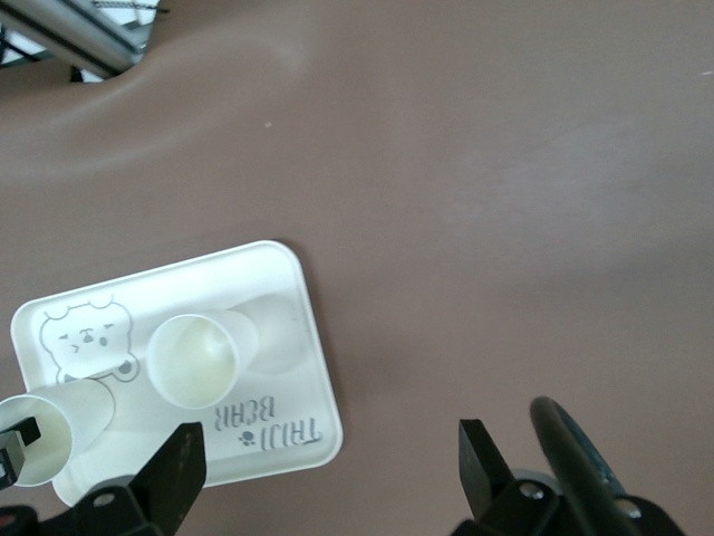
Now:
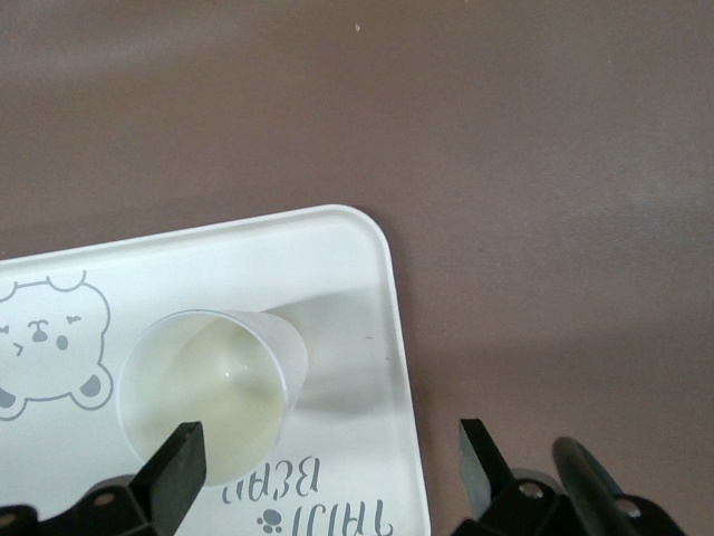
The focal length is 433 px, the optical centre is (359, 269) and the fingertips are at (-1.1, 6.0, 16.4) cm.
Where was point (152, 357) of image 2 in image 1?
[161, 346]
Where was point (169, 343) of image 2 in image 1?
[171, 335]
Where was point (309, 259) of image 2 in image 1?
[252, 274]
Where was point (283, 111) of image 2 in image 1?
[227, 182]
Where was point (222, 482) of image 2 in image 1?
[214, 416]
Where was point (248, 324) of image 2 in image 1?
[217, 320]
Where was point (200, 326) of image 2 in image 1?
[189, 322]
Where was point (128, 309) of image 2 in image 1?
[143, 316]
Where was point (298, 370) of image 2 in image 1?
[251, 343]
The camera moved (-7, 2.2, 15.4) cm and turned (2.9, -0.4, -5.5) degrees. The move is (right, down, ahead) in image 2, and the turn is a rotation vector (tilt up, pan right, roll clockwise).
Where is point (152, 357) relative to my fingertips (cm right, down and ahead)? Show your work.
In image 1: (161, 346)
Lens distortion: small
Corrected for the turn = (161, 346) rotated by (-2.9, 0.4, 5.5) degrees = (155, 349)
Shift in y = 349 − 357 = -8 px, too small to triangulate
Depth ≈ 20.0 cm
Right of the camera = (x − centre x) × depth / focal length = (152 − 359) × 20.0 / 433 = -9.6 cm
Down from the camera = (y − centre y) × depth / focal length = (357 − 269) × 20.0 / 433 = 4.1 cm
From the fingertips = (right, down, depth) − fingertips = (-9.6, 4.1, 20.0) − (-1.1, 6.0, 16.4) = (-8.5, -1.9, 3.6) cm
Between the fingers? no
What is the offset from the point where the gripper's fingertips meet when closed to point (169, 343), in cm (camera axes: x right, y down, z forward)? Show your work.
In image 1: (171, 335)
Lens distortion: small
Corrected for the turn = (171, 335) rotated by (-2.9, 0.4, 5.5) degrees = (167, 339)
Shift in y = 339 − 343 = -4 px, too small to triangulate
Depth ≈ 21.2 cm
Right of the camera = (x − centre x) × depth / focal length = (169 − 359) × 21.2 / 433 = -9.3 cm
Down from the camera = (y − centre y) × depth / focal length = (343 − 269) × 21.2 / 433 = 3.6 cm
From the fingertips = (right, down, depth) − fingertips = (-9.3, 3.6, 21.2) − (-1.1, 6.0, 16.4) = (-8.2, -2.4, 4.8) cm
Between the fingers? no
